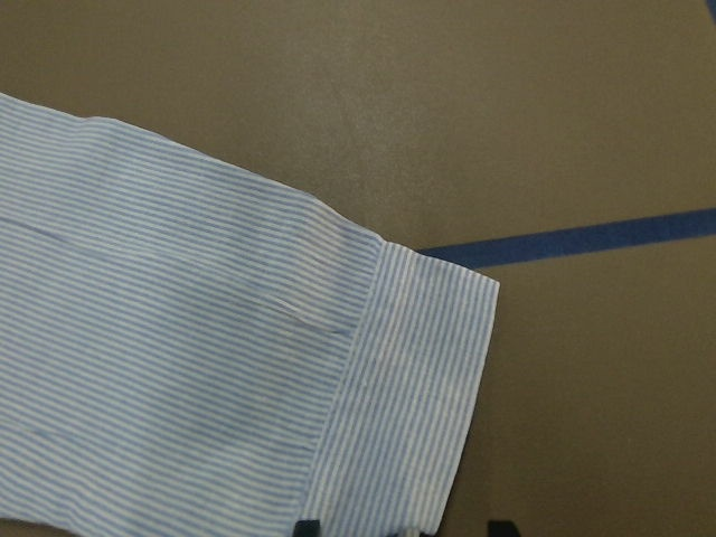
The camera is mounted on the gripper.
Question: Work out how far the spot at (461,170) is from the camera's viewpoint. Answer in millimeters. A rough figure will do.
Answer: 197

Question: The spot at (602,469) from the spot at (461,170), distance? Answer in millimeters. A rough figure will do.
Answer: 113

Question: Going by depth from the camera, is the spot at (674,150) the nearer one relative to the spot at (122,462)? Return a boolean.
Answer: false

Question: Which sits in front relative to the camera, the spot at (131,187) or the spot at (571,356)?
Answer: spot at (571,356)

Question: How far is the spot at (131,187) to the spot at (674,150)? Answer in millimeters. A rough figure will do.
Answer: 209

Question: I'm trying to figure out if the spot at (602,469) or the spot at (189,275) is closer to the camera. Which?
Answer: spot at (602,469)

